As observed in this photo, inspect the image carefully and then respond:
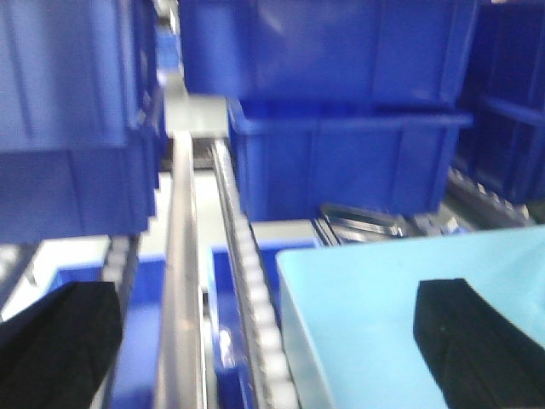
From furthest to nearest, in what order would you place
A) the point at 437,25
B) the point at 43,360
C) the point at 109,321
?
the point at 437,25, the point at 109,321, the point at 43,360

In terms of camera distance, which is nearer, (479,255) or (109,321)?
(109,321)

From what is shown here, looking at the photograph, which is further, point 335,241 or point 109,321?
point 335,241

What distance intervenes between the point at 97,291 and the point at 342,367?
0.339 metres

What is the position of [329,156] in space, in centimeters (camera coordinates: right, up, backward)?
(9.9, 4.4, -61.7)

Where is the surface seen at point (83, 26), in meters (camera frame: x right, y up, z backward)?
(-0.172, 0.153, -0.411)

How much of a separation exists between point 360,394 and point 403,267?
12.0 centimetres

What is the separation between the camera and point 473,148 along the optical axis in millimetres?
794

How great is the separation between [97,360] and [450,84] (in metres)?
0.643

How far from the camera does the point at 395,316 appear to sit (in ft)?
1.424

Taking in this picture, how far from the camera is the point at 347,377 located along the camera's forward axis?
38.3 cm

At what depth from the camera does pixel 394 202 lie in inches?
26.55

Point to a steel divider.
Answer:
[180, 282]

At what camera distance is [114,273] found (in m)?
0.574

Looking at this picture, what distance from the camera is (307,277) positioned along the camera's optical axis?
0.392 metres

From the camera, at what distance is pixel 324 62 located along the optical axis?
1.977 ft

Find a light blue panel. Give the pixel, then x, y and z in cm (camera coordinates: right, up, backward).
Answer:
(383, 316), at (12.4, -13.3, -43.3)

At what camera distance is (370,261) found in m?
0.399

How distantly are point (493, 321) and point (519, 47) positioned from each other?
745mm
